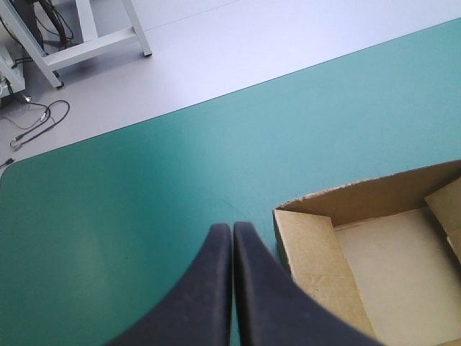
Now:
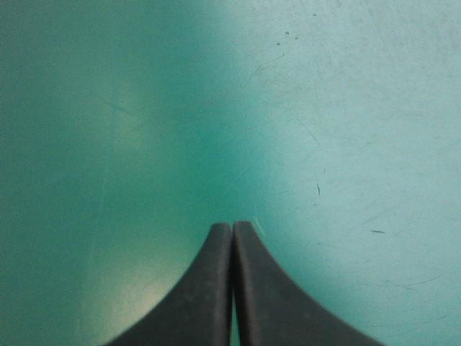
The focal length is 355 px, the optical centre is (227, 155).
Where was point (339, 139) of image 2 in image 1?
out of view
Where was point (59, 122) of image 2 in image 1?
out of view
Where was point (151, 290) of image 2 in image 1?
out of view
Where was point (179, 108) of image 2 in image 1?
out of view
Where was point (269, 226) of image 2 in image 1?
out of view
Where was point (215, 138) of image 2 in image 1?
out of view
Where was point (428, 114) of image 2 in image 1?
out of view
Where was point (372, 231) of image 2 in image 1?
out of view
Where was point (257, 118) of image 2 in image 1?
out of view
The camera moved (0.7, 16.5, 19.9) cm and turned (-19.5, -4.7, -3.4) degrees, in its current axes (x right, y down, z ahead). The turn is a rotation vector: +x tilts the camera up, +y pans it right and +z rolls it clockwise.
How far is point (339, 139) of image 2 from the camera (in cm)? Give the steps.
In image 1: out of view, so can't triangulate
Depth: about 28.4 cm
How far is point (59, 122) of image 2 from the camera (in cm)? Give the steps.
In image 1: out of view, so can't triangulate
Depth: about 34.9 cm
